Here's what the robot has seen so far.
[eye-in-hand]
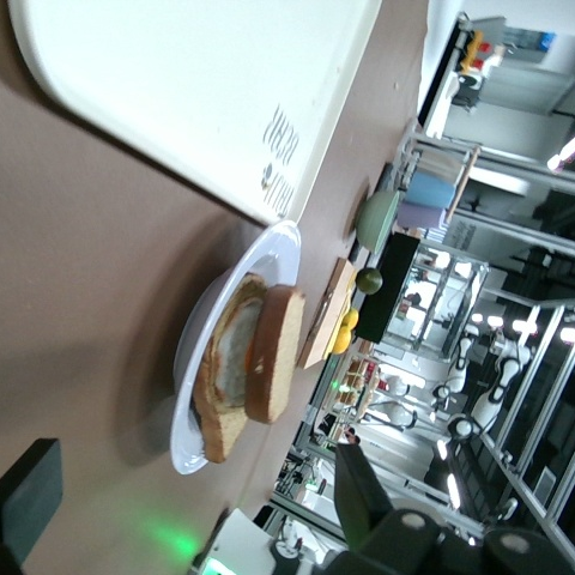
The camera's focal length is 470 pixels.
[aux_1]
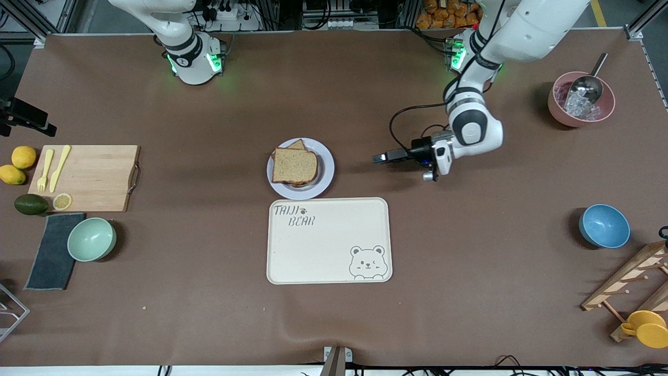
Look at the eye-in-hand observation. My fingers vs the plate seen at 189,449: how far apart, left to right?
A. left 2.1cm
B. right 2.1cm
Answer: A. left 2.1cm
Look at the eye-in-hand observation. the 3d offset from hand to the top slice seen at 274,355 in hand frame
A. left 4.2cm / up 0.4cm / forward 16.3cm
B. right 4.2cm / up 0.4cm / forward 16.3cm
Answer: B. right 4.2cm / up 0.4cm / forward 16.3cm
